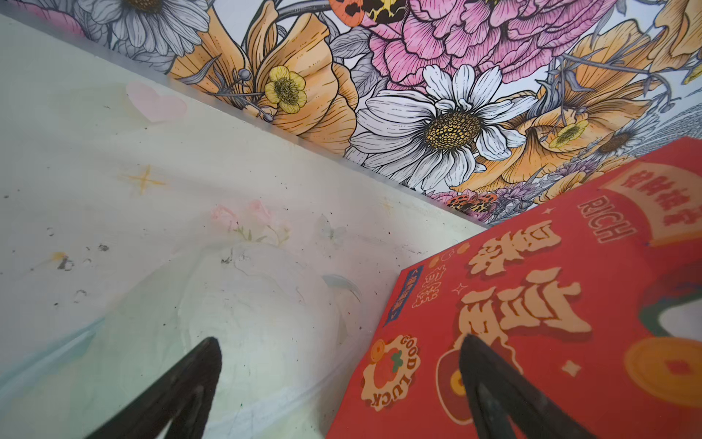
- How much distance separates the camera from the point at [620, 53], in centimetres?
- ~36.5 centimetres
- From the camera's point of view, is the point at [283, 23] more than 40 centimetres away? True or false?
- false
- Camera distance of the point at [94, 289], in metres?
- ~0.160 metres
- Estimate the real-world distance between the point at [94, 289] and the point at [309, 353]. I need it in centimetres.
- ~16.2 centimetres
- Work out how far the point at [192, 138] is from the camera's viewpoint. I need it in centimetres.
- ~26.1 centimetres
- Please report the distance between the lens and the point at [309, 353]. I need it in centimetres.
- ~22.1 centimetres
